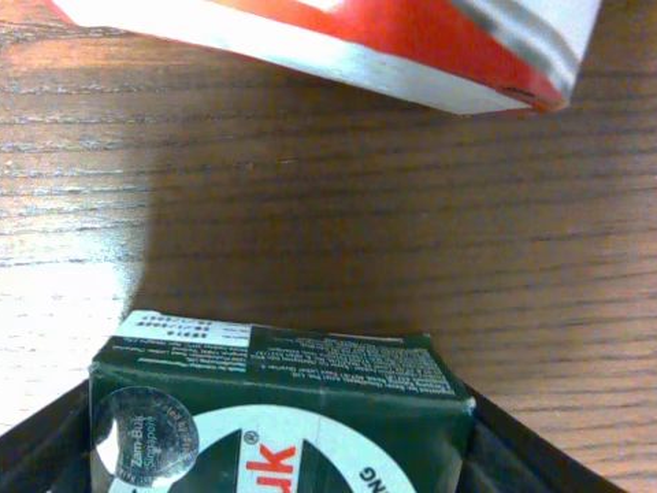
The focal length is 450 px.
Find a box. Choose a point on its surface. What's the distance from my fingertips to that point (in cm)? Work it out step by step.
Where the fingertips would meet: pixel (271, 407), depth ≈ 9.5 cm
Box: pixel (247, 408), depth ≈ 7.3 cm
Ahead = object depth - fingertip depth = 7.3 - 9.5 = -2.2 cm
Right of the fingertips ≈ -0.4 cm
Down from the fingertips ≈ -0.8 cm
Straight-line distance = sqrt(ahead^2 + right^2 + down^2) = sqrt((-2.2)^2 + (-0.4)^2 + (-0.8)^2) = 2.4 cm
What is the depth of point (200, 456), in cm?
7.4
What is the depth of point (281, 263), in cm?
9.2
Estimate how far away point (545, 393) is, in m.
0.10
